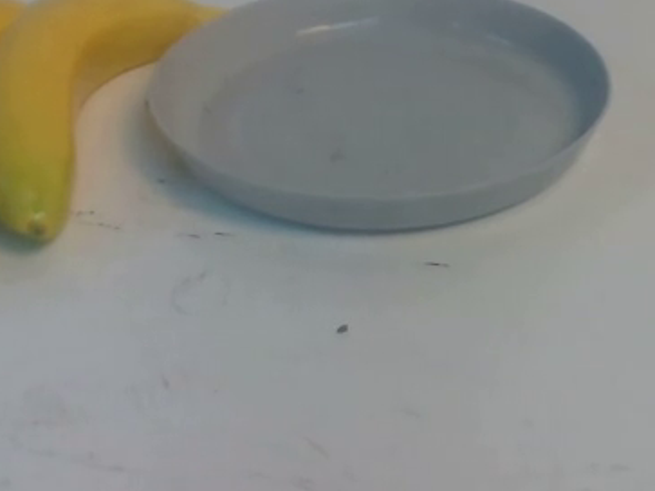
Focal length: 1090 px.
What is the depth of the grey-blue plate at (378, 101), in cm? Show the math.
True size ≈ 18.5 cm
Opposite edges: (148, 108), (605, 108)
Size in the image = 605 − 148 = 457 px
Distance = focal length × true size / size in the image = 1090 × 18.5 / 457 = 44.1 cm
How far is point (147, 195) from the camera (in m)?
0.42
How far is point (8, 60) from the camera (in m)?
0.42
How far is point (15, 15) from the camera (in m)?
0.47
